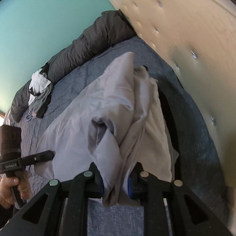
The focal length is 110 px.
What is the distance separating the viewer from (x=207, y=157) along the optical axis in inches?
6.39

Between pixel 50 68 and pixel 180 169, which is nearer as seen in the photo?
pixel 180 169

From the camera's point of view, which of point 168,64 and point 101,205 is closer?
point 101,205

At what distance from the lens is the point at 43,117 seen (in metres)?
0.679

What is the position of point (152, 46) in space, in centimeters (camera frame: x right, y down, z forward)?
(15.3, -31.4, 40.1)

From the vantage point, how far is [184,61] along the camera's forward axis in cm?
19.9

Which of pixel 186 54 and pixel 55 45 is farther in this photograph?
pixel 55 45

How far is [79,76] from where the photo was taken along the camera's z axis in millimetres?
682

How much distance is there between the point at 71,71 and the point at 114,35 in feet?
1.457

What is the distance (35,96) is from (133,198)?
1.057 meters

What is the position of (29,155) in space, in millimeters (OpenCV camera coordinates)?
(-171, 70, 155)

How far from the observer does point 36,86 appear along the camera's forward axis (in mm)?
773

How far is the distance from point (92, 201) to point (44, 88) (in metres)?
0.918

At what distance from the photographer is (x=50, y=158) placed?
174 mm

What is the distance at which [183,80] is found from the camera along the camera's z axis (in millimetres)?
265

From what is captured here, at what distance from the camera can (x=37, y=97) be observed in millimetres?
779

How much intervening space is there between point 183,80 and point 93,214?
45.7 centimetres
